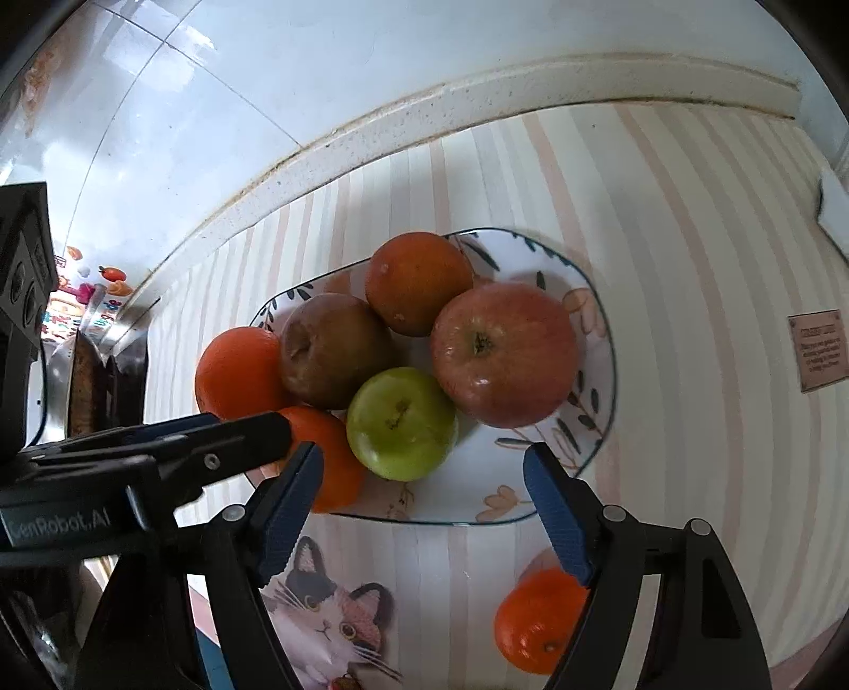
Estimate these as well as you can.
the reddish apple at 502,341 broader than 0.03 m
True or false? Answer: true
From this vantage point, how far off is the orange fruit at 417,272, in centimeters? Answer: 14.3 cm
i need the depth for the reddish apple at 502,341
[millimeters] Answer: 113 mm
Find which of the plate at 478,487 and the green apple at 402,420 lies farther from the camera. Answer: the plate
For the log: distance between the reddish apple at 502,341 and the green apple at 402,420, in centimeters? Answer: 5.1 cm
